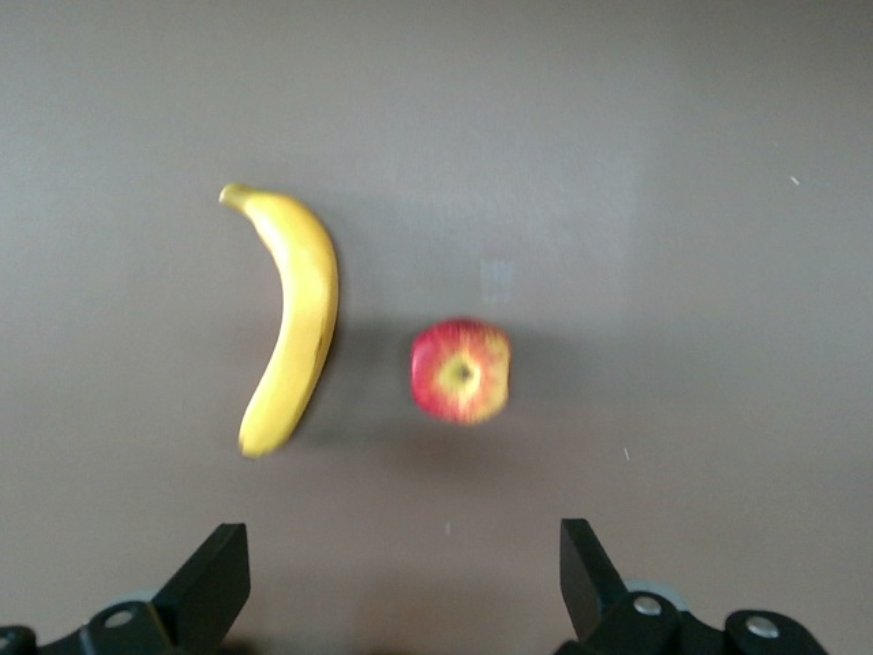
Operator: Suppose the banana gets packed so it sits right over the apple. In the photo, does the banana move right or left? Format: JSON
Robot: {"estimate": "right"}
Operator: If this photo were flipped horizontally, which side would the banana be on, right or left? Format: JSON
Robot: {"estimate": "right"}
